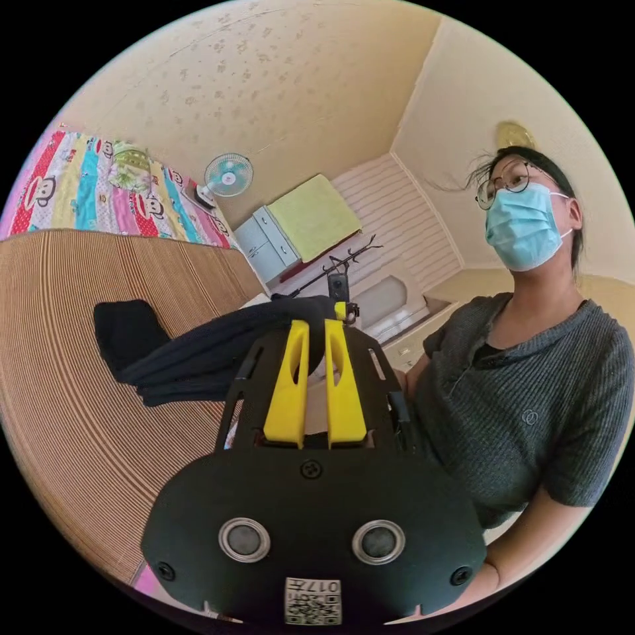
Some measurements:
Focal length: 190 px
How far are the surface at x=288, y=195 and the surface at x=303, y=231 from each other? Give it in m. Close to 0.58 m.
What distance separates the surface at x=288, y=195 from the camera? Give it in m. Roughly 2.13 m from the viewpoint.
Determine whether the surface at x=274, y=266 is positioned at a distance of less than 4 m from the camera. Yes.
Along the viewing direction, how far away is the surface at x=303, y=231? Give it in m. The depth is 2.21 m.
Looking at this photo, what's the depth of the surface at x=305, y=241? Give it in m. Roughly 2.24 m.
